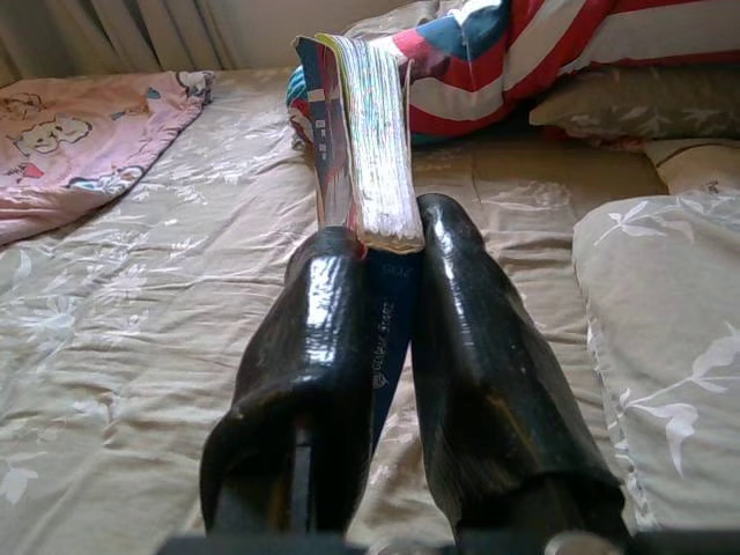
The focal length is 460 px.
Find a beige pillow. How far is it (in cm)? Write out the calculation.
Location: (609, 103)
Endpoints: (634, 68), (635, 136)
Apparent size = √((635 − 634)² + (136 − 68)²) = 68 px
True size ≈ 10.9 cm
Distance from the camera = focal length × true size / apparent size = 460 × 10.9 / 68 = 73.7 cm
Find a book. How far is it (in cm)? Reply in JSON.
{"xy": [355, 81], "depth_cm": 11.1}
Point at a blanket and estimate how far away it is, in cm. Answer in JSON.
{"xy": [81, 138], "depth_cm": 108.6}
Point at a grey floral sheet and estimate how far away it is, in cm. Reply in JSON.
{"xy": [132, 306], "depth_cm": 65.8}
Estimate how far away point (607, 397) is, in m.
0.44
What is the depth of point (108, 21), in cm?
137.0
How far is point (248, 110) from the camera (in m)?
1.16
